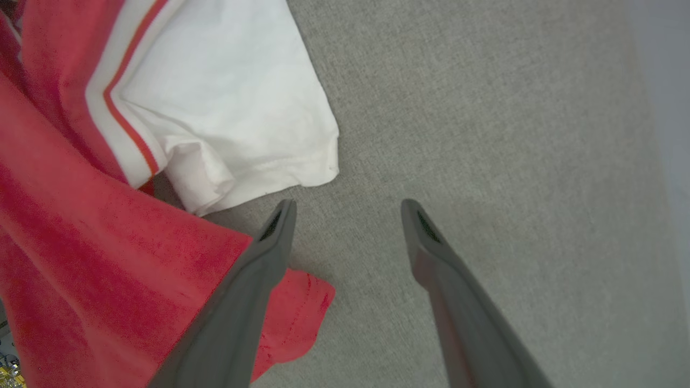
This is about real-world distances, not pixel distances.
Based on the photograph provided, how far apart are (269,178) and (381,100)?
7.5 centimetres

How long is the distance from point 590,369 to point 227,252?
312 mm

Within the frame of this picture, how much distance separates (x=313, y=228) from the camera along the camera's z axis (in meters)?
0.15

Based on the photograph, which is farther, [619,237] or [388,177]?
[619,237]

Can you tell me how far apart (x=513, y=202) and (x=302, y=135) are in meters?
0.14

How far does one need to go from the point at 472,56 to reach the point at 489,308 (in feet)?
0.47

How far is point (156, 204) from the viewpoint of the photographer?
0.11m

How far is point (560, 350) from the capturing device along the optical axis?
20.2 centimetres

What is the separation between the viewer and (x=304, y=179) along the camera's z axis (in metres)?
0.15

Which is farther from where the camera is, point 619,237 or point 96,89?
point 619,237

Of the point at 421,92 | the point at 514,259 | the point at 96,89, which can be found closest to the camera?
the point at 96,89

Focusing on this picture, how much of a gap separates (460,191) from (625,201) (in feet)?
0.49

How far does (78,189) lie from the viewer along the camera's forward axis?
0.10 metres

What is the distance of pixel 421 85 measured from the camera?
0.485 ft

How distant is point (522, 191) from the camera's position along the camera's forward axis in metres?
0.17

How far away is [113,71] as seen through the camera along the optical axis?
116 mm

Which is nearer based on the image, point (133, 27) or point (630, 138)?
point (133, 27)

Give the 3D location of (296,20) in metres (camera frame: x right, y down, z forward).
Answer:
(-0.024, -0.087, 0.133)

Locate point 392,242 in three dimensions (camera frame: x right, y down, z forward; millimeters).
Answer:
(30, 31, 161)

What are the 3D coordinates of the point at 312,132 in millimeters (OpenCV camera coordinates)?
(-16, -31, 141)

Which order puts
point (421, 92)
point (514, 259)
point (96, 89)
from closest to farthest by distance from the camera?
1. point (96, 89)
2. point (421, 92)
3. point (514, 259)

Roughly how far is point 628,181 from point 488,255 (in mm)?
133

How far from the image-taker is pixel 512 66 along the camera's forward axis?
0.509ft
